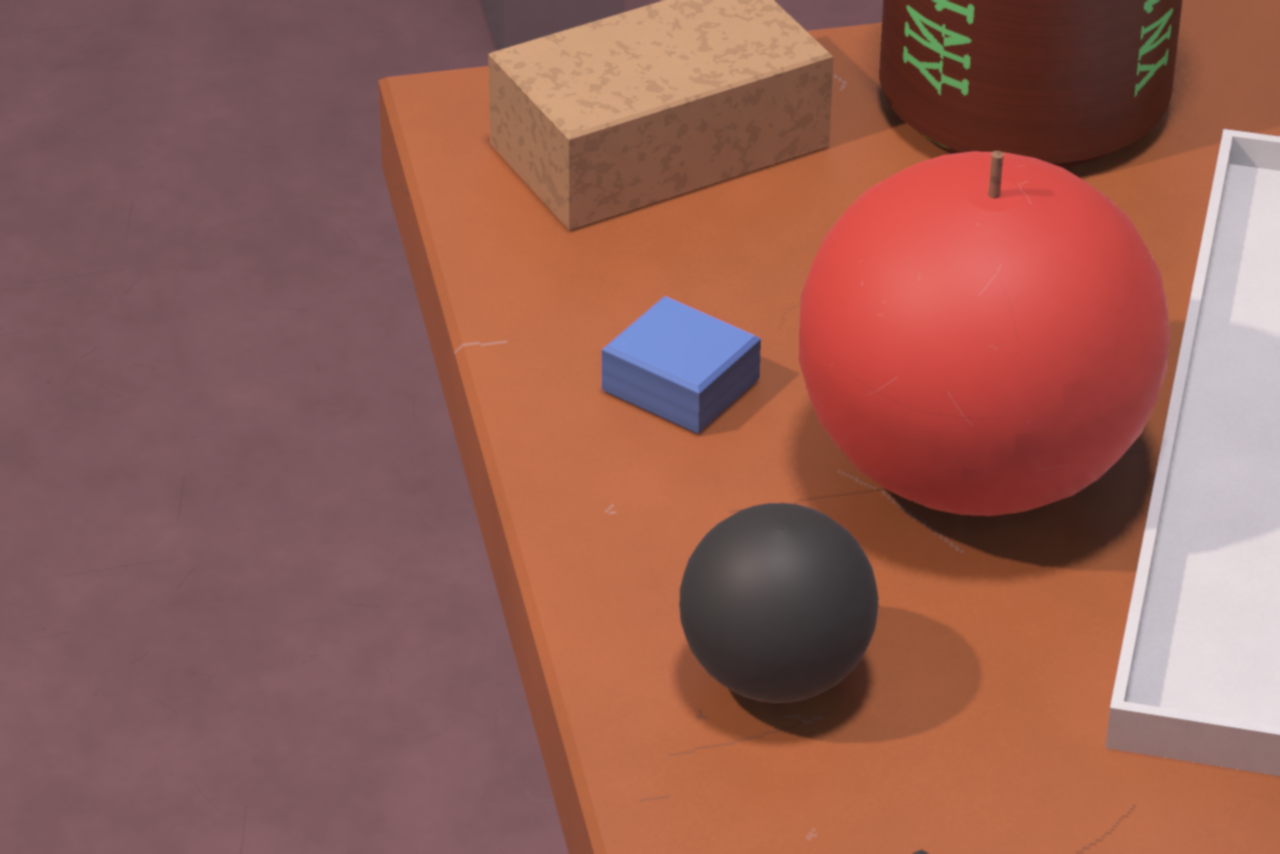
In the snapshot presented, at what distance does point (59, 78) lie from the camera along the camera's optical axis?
2622 millimetres

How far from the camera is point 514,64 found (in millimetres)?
926

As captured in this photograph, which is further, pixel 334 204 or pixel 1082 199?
pixel 334 204

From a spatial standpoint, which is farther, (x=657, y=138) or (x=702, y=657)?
(x=657, y=138)

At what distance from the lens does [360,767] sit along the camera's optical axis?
2122 mm

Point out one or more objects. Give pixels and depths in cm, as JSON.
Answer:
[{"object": "box", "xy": [658, 103], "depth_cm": 91.4}]

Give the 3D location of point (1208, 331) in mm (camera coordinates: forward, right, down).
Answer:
(889, 127, -21)

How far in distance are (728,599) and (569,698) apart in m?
0.045

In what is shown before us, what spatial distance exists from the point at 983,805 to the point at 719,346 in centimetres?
13.8

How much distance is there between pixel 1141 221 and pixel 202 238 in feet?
5.284

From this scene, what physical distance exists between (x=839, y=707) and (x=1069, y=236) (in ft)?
0.349

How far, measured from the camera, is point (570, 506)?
0.845 metres

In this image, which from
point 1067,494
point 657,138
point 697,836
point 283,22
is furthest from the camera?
point 283,22

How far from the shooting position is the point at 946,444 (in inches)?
31.68

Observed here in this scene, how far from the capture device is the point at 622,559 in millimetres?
832

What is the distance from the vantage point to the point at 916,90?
937mm

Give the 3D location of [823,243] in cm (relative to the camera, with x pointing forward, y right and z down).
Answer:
(83.2, 3.8, -3.8)

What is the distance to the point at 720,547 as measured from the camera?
2.561ft
